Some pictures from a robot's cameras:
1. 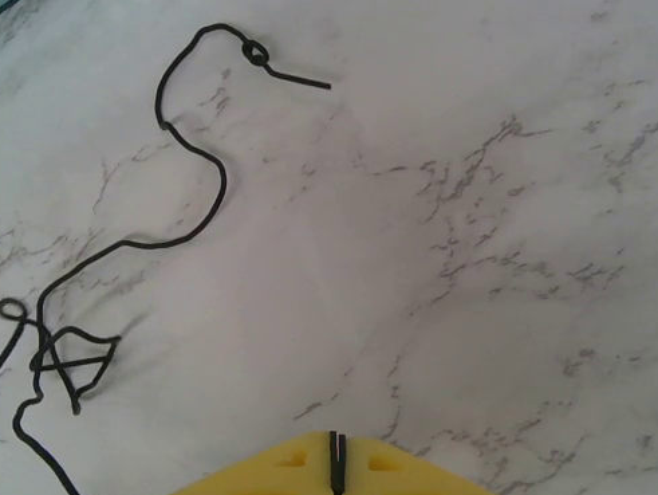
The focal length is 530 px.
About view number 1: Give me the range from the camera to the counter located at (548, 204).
13.2 cm
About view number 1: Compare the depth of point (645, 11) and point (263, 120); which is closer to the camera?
Point (645, 11)
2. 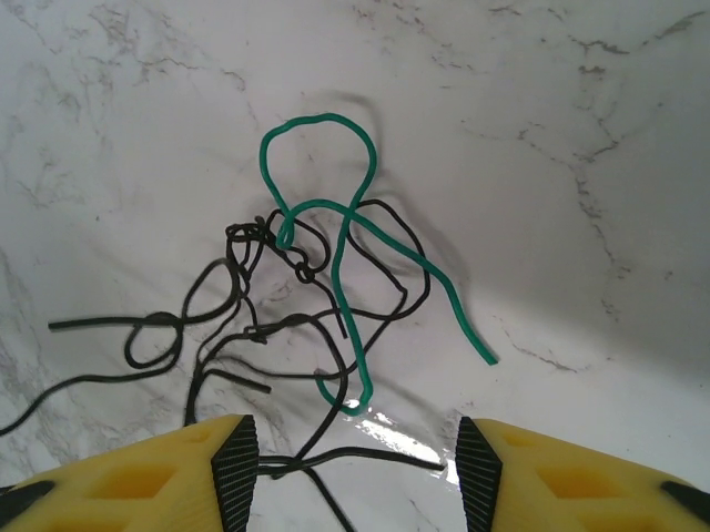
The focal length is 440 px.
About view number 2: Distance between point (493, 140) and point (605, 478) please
10.4 cm
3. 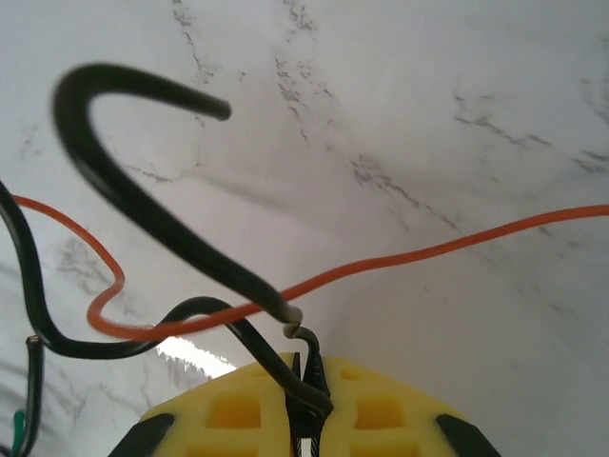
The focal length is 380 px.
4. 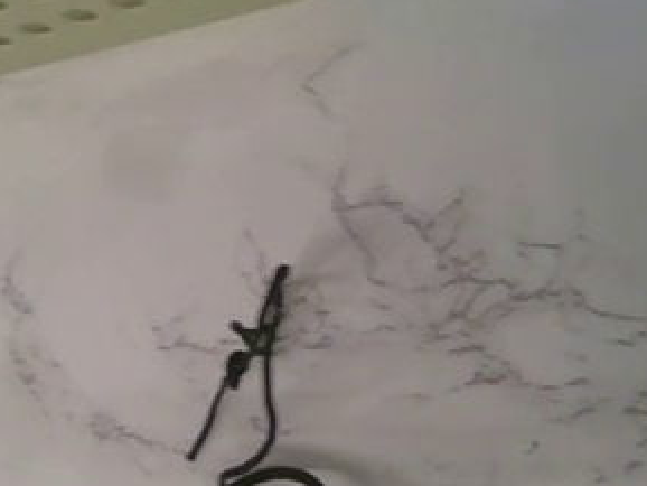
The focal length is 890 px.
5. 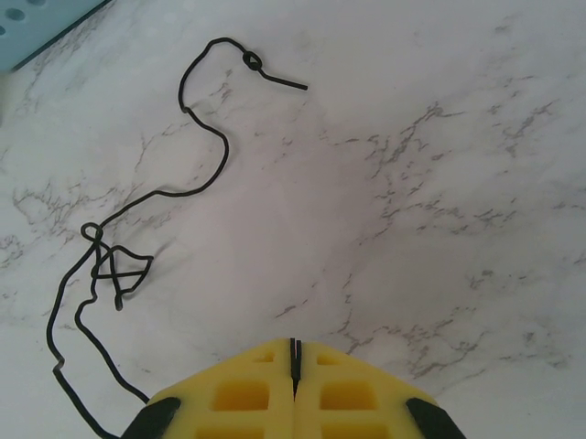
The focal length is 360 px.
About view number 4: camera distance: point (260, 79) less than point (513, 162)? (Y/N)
N
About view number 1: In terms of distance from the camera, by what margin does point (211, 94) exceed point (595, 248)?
4.8 cm
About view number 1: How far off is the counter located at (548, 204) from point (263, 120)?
8.8 cm
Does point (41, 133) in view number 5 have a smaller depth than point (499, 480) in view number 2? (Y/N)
N
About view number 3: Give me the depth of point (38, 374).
12.4 cm
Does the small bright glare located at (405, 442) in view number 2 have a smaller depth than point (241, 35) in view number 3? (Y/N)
N
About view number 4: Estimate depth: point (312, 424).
18.8 cm
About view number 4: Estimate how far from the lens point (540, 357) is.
17.0 cm
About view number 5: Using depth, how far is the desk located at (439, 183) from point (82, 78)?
19.5 cm
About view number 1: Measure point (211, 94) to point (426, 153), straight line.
7.6 cm
